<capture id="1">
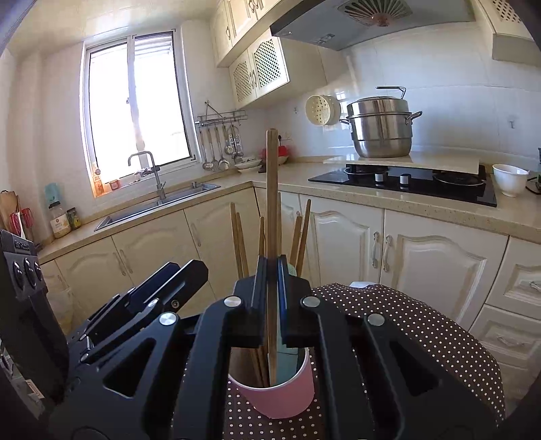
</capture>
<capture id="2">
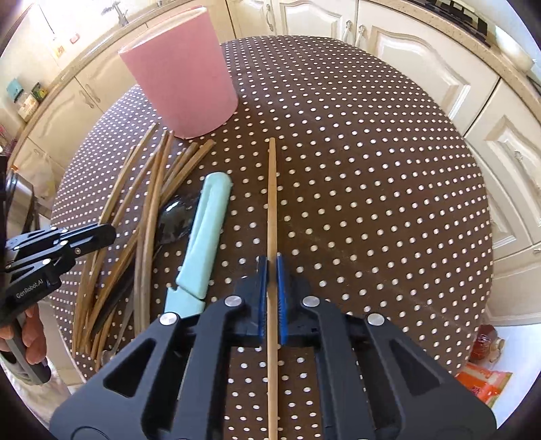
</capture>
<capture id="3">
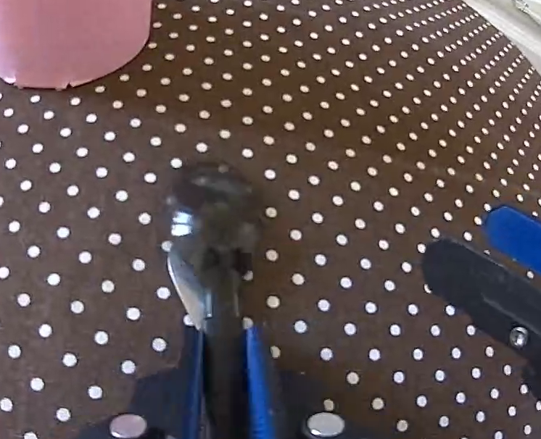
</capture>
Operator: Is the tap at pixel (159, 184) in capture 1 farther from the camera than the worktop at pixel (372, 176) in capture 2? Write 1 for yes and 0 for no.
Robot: 1
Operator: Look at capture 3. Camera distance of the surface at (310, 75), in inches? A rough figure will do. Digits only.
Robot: 8
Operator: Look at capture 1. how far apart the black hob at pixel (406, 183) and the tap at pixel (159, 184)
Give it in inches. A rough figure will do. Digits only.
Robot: 56
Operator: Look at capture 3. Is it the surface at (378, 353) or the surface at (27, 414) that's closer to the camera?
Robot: surface at (27, 414)
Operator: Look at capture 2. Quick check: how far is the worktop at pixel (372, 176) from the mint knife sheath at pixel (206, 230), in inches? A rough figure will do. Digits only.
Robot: 5
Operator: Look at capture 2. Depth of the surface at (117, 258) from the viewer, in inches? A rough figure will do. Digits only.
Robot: 6
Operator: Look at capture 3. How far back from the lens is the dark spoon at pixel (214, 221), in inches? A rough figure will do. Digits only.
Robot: 5
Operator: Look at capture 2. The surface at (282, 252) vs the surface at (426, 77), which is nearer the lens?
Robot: surface at (282, 252)
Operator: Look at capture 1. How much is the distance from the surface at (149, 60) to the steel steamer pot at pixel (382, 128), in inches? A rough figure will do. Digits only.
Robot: 74
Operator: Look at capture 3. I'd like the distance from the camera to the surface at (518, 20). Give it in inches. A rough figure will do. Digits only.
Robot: 22
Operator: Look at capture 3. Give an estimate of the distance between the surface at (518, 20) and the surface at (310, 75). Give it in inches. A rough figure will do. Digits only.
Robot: 23
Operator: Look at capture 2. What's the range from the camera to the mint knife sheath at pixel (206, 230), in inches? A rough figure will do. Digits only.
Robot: 6
